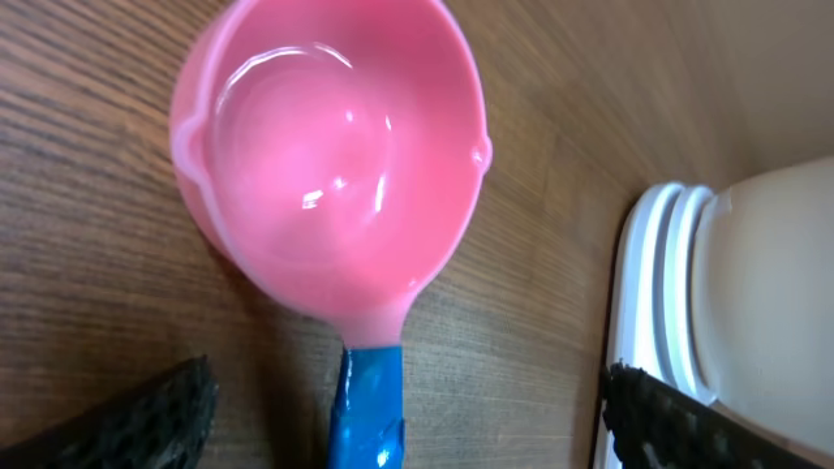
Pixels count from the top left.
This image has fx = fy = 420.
Test item: indicate whether the handle is located left or right of the gripper. Answer in a sentence.
Answer: Relative to the end effector, the handle falls on the left.
Test item: indicate whether the pink scoop is located left or right of the gripper. Answer in a sentence.
Answer: Relative to the end effector, the pink scoop falls on the left.
To point my fingers straight at the pink scoop, up or down in my image? Answer in a sentence.
Answer: Judging by the wrist camera, the tool tip reaches alignment with the pink scoop by moving up.
what's the forward distance to the pink scoop from the fingertips along the tool axis
I need it in cm. Answer in a sentence.
Answer: In the pointing direction, the distance still to close between the jaws and the pink scoop is 4.5 centimetres.
The handle is how far from the camera, in cm? Answer in a sentence.
Answer: Along the camera's viewing axis, the handle is 9.4 centimetres out.
